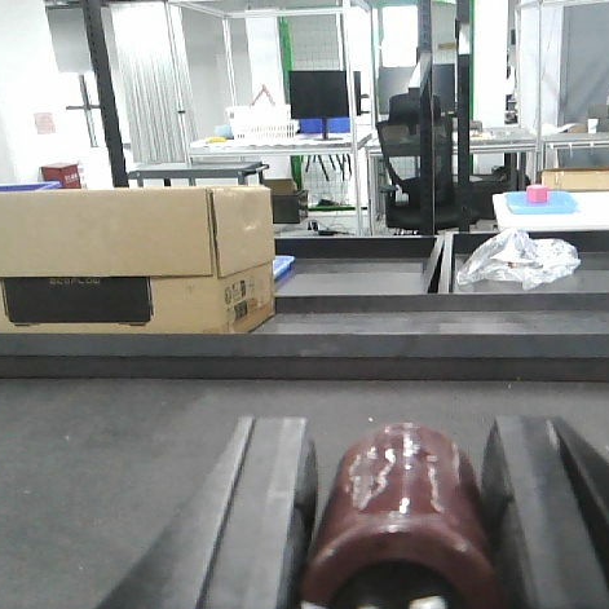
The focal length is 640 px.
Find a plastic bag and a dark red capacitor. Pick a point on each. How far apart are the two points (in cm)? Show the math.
Plastic bag: at (512, 257), depth ≈ 156.5 cm
Dark red capacitor: at (404, 516), depth ≈ 9.1 cm
Gap across the image ≈ 30.2 cm
Depth gap = 156.5 - 9.1 = 147.4 cm
Total distance = √(gap across the image² + depth gap²) = √(30.2² + 147.4²) = 150.5 cm
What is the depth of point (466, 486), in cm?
10.5
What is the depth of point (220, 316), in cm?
96.7
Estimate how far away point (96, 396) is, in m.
0.94
